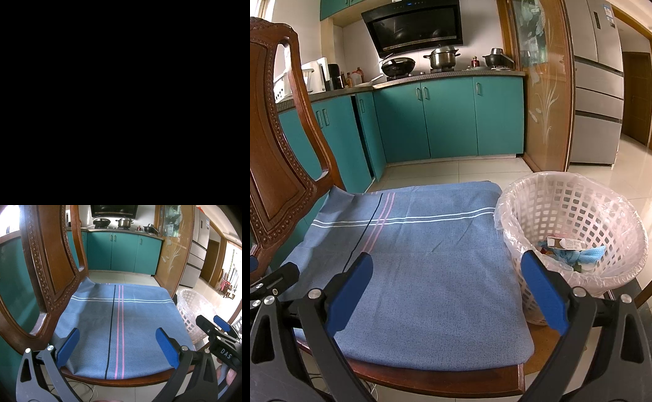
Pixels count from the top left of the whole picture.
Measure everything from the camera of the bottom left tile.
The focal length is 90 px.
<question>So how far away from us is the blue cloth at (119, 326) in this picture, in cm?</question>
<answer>26.6cm</answer>
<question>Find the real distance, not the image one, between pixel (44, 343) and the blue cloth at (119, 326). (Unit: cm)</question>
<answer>20.5cm</answer>
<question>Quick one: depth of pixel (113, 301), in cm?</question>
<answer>35.4cm</answer>
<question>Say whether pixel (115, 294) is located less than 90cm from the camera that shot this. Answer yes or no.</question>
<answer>yes</answer>
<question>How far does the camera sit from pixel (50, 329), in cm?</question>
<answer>15.7cm</answer>
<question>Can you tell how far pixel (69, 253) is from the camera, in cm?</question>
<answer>23.7cm</answer>
